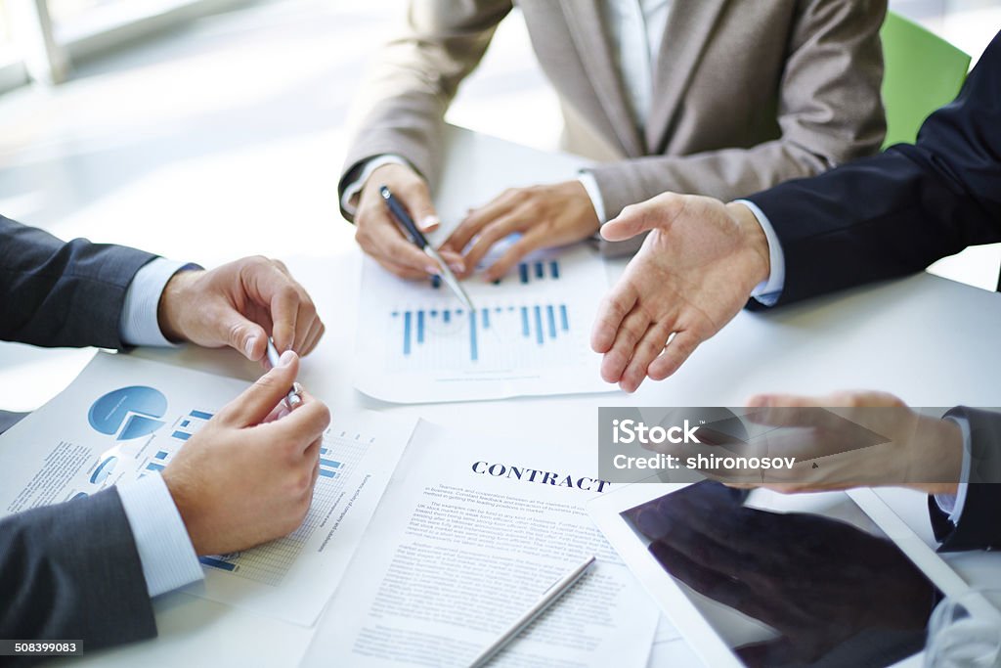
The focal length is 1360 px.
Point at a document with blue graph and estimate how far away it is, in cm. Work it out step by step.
Position in the image: (483, 337)
Endpoints: (357, 349), (592, 318)
Size in pixels = sqrt((592 - 357)^2 + (349 - 318)^2) = 237 px
True size ≈ 19.7 cm
Distance = focal length * true size / size in pixels = 1360 * 19.7 / 237 = 113.0 cm
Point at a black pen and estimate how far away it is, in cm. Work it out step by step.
Position in the image: (423, 244)
Endpoints: (379, 187), (473, 310)
Size in pixels = sqrt((473 - 379)^2 + (310 - 187)^2) = 155 px
True size ≈ 13.7 cm
Distance = focal length * true size / size in pixels = 1360 * 13.7 / 155 = 120.2 cm
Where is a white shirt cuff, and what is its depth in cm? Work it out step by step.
Position in the image: (159, 535)
Endpoints: (139, 478), (178, 587)
Size in pixels = sqrt((178 - 139)^2 + (587 - 478)^2) = 116 px
True size ≈ 7.7 cm
Distance = focal length * true size / size in pixels = 1360 * 7.7 / 116 = 90.3 cm
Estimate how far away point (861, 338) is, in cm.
109.6
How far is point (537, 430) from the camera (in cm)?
103.4
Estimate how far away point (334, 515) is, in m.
0.967
